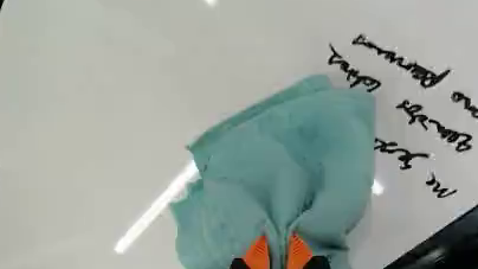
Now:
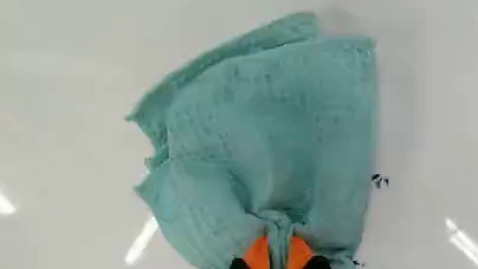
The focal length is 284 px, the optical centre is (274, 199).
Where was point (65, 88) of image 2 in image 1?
out of view
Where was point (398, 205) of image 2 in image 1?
[429, 91]
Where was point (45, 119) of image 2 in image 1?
[115, 17]
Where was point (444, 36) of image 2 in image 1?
out of view
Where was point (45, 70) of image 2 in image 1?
out of view
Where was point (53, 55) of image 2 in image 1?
out of view
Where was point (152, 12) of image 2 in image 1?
out of view
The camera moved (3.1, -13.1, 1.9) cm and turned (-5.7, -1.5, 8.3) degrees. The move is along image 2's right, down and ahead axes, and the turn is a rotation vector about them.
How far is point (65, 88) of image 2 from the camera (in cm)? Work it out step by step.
In image 1: out of view, so can't triangulate
Depth ≈ 26.9 cm
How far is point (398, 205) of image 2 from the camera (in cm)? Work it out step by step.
In image 1: (429, 91)
Lens distortion: small
Corrected for the turn = (429, 91) rotated by (5.7, 1.5, -8.3) degrees = (426, 32)
Parallax in y = 32 − 205 = -173 px
Pixels from centre = 32 − 199 = -167 px
Depth = (focal length × move down − pixels from centre × move ahead) / parallax = (284 × (-13.1) − (-167) × 1.9) / (-173) = (-3720.4 − (-317.3)) / (-173) = -3403.1 / (-173) = 19.7 cm
